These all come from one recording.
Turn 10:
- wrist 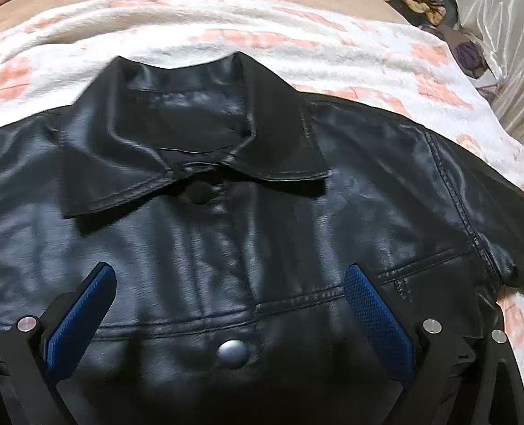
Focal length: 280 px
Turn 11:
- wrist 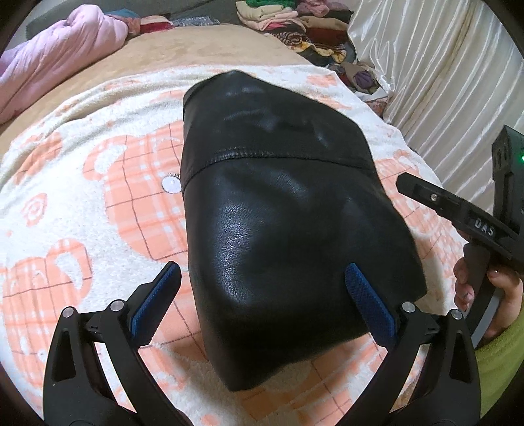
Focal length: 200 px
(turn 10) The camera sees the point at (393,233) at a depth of twenty centimetres.
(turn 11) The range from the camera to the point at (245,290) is ten centimetres.
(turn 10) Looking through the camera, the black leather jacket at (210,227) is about seventeen centimetres away.
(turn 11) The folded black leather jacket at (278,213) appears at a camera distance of twelve centimetres.
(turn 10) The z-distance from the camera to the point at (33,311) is twelve centimetres.
